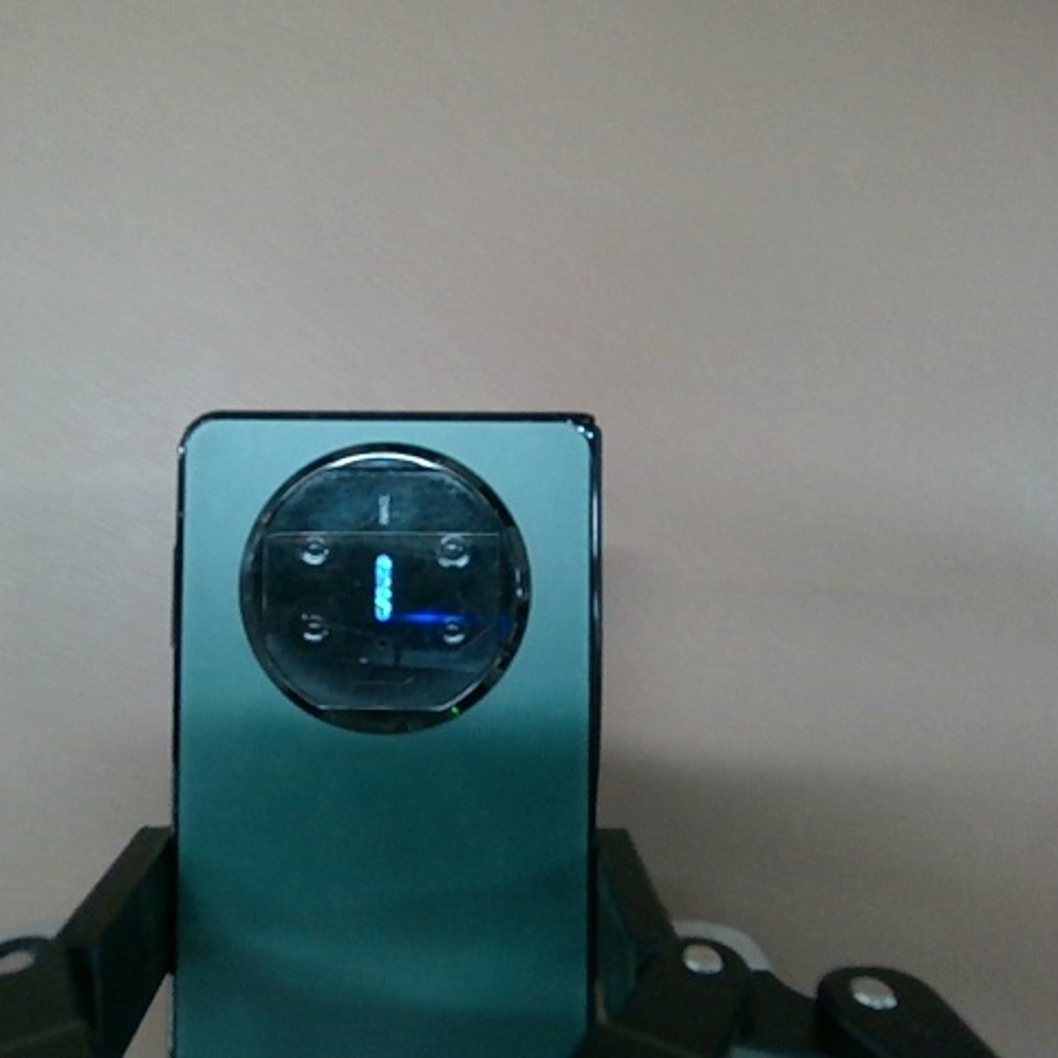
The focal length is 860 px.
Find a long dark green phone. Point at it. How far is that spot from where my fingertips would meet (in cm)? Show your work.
Where the fingertips would meet: pixel (383, 861), depth ≈ 16.4 cm
Long dark green phone: pixel (389, 651), depth ≈ 13.7 cm
Forward = object depth - fingertip depth = 13.7 - 16.4 = -2.7 cm
Right of the fingertips ≈ 0.3 cm
Down from the fingertips ≈ -4.4 cm
Straight-line distance = √(forward² + right² + down²) = √((-2.7)² + 0.3² + (-4.4)²) = 5.2 cm
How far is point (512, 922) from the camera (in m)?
0.136
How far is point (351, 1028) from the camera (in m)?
0.135
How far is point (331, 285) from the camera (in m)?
0.229
